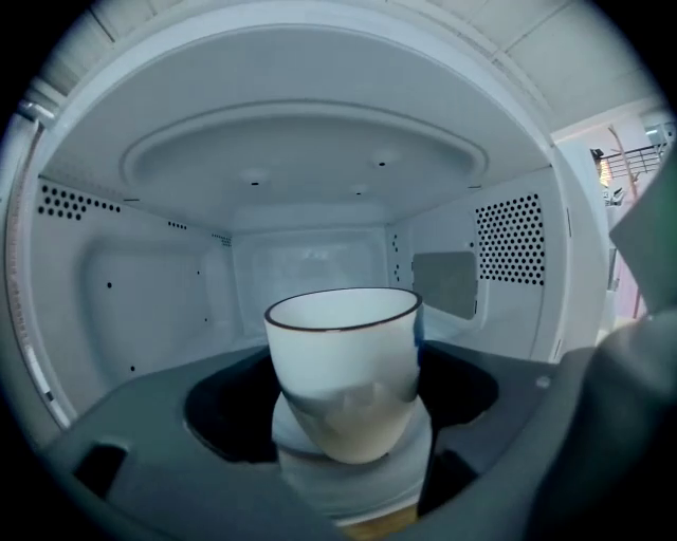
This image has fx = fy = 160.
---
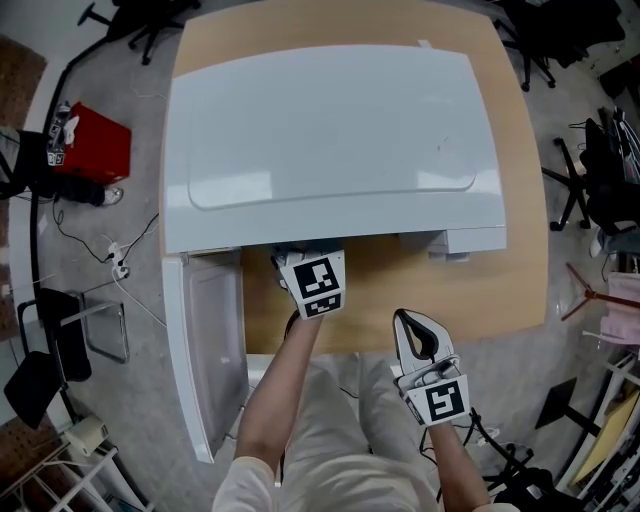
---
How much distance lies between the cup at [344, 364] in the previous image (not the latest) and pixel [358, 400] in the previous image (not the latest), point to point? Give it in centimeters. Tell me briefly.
They're about 2.2 centimeters apart.

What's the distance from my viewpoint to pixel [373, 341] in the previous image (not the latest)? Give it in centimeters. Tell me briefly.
I'd say 5.3 centimeters.

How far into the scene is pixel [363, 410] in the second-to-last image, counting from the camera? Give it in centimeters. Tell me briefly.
Maybe 5.4 centimeters.

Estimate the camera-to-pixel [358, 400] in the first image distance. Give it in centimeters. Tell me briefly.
5.4 centimeters, roughly.

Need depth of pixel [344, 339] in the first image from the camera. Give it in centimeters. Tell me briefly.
I'd say 5.1 centimeters.

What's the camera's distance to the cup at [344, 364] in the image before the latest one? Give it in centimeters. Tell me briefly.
5.1 centimeters from the camera.

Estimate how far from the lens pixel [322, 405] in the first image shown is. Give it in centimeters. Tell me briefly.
It's 5.6 centimeters away.

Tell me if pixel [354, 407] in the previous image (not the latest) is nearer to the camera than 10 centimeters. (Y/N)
Y

